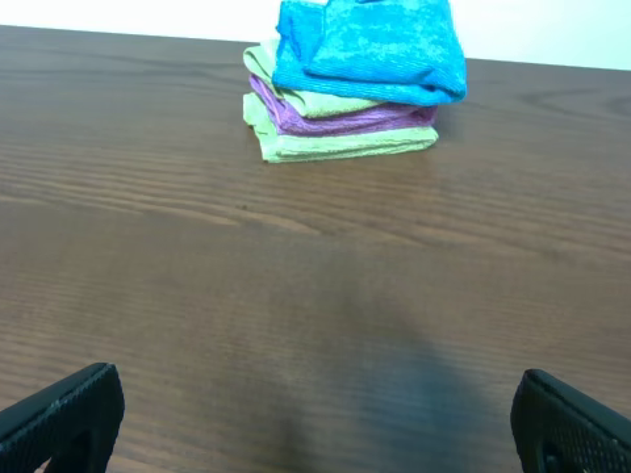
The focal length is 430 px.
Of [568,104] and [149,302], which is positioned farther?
[568,104]

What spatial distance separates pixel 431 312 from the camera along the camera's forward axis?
0.881 ft

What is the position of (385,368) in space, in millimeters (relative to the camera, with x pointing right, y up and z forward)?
(40, -75, 241)

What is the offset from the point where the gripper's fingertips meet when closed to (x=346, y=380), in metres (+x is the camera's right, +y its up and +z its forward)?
(0.018, -0.046, 0.141)

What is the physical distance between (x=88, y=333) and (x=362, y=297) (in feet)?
0.551

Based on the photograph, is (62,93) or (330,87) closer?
(330,87)

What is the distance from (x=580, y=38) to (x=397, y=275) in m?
0.468

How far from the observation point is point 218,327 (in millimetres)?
258

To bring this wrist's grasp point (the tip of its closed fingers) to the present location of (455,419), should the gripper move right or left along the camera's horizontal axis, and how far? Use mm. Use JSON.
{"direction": "right", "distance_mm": 74}

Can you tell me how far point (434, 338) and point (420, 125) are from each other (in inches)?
8.00

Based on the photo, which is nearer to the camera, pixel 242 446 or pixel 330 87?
pixel 242 446

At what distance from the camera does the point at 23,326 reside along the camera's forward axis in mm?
255

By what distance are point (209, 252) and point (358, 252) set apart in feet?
0.343

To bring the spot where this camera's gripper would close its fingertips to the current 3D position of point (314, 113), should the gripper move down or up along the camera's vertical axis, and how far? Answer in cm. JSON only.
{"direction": "up", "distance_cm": 13.0}

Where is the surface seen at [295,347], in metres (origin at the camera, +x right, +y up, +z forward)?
(-0.012, -0.065, 0.249)

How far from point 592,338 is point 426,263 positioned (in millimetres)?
108

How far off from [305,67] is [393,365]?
224 millimetres

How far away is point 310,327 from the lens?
10.19 inches

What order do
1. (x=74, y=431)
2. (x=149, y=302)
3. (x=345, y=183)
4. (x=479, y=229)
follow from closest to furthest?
(x=74, y=431)
(x=149, y=302)
(x=479, y=229)
(x=345, y=183)

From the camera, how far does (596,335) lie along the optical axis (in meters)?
0.259

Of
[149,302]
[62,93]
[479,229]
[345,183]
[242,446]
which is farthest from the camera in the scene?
[62,93]

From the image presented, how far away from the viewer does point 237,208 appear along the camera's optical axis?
0.335 metres

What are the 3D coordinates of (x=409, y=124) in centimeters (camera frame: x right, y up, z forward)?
(8.3, 9.9, 37.6)

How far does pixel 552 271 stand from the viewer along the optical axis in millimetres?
295

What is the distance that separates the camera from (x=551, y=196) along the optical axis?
13.87 inches

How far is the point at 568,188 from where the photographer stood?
362 millimetres

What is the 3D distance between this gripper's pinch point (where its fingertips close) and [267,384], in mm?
148
